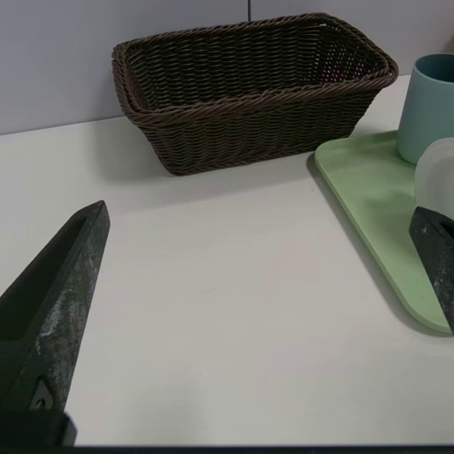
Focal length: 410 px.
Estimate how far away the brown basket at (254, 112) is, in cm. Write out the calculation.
True size ≈ 28.8 cm
Edges: (124, 112), (396, 65)
Size in the image = √((396 − 124)² + (112 − 65)²) = 276 px
Distance from the camera = focal length × true size / size in the image = 410 × 28.8 / 276 = 42.8 cm
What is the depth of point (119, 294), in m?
0.36
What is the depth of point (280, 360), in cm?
30.4
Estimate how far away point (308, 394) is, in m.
0.28
